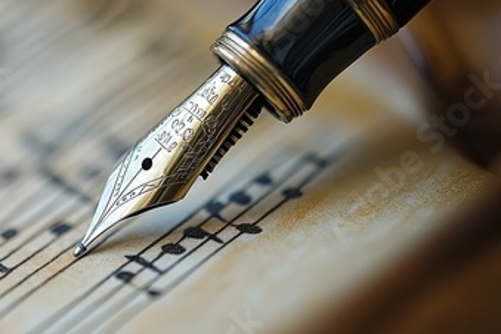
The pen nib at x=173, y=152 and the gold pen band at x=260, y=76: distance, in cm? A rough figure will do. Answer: ~1 centimeter
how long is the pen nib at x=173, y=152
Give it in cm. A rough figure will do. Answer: ~2 centimeters
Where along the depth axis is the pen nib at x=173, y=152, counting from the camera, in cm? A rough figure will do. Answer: ~14 centimeters
